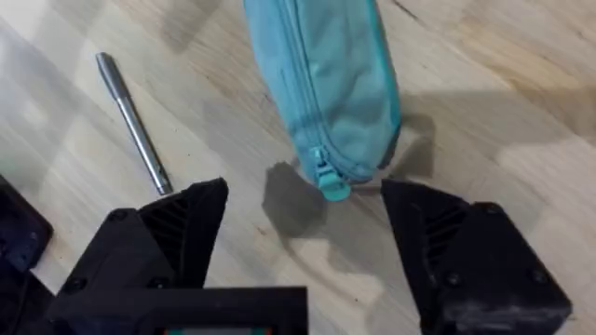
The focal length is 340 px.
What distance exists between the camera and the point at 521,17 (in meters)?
0.22

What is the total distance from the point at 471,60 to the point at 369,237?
0.495ft

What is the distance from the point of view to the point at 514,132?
235 mm

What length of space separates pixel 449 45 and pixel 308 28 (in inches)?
4.52

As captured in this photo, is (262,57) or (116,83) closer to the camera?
(262,57)

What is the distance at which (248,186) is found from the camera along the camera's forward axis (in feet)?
0.98

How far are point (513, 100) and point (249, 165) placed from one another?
8.09 inches

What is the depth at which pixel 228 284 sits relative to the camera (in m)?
0.32

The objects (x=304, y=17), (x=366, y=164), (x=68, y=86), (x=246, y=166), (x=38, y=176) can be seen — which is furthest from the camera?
(x=38, y=176)

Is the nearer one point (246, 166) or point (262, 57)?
point (262, 57)

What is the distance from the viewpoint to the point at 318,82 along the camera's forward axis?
188 mm

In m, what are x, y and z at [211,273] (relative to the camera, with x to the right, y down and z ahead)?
(-0.086, 0.105, 0.323)

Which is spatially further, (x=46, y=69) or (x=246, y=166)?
(x=46, y=69)

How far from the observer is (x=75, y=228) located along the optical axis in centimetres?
36.3

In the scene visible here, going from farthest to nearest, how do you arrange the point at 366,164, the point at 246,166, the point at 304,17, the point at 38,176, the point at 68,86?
the point at 38,176 > the point at 68,86 > the point at 246,166 > the point at 366,164 > the point at 304,17

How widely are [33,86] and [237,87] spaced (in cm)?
23.0

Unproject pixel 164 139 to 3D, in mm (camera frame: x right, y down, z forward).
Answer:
(-128, -22, 316)

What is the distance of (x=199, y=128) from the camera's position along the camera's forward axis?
0.30 m

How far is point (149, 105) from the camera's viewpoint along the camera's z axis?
315 mm

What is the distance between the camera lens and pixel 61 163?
35.5 cm

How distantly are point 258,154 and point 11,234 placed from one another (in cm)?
31.0

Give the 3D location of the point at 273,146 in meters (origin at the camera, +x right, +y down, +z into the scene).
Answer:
(-0.024, -0.014, 0.287)

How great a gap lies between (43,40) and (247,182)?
254 millimetres
